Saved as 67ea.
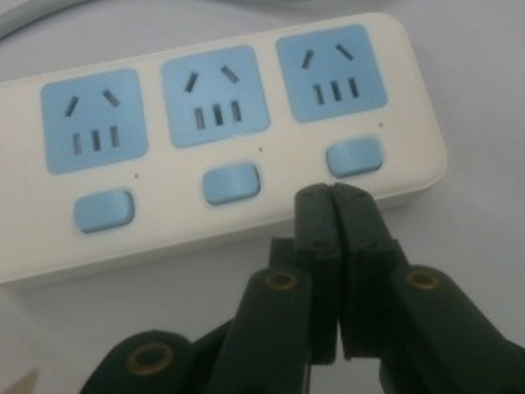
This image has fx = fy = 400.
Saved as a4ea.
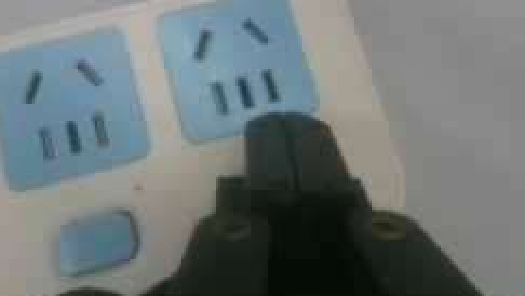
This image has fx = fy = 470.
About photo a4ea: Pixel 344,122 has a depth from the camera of 116 millimetres.
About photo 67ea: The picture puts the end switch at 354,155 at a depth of 132 millimetres.
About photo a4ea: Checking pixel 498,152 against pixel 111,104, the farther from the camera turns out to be pixel 498,152.
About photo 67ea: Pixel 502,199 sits 156 millimetres from the camera.
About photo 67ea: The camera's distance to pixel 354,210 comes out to 88 millimetres.
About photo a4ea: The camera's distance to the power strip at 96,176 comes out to 108 millimetres.
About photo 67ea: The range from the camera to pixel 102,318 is 155 millimetres.
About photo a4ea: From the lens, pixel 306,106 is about 116 millimetres away.
